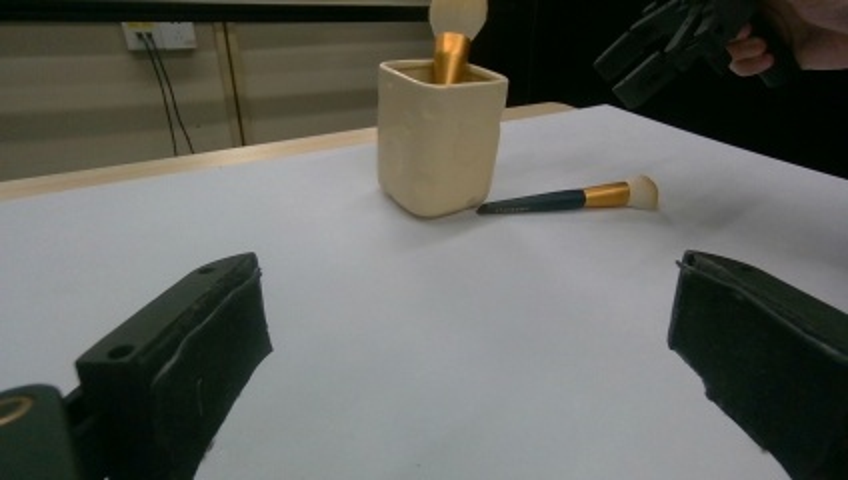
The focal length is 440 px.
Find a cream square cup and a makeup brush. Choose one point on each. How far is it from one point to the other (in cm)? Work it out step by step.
Cream square cup: at (437, 119), depth ≈ 30.4 cm
Makeup brush: at (635, 193), depth ≈ 39.2 cm
Offset in the image plane ≈ 18.7 cm
Depth offset = 39.2 - 30.4 = 8.8 cm
Distance = √(offset in the image plane² + depth offset²) = √(18.7² + 8.8²) = 20.7 cm
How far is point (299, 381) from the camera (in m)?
0.215
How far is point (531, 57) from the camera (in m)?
1.511
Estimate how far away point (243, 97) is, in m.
1.414
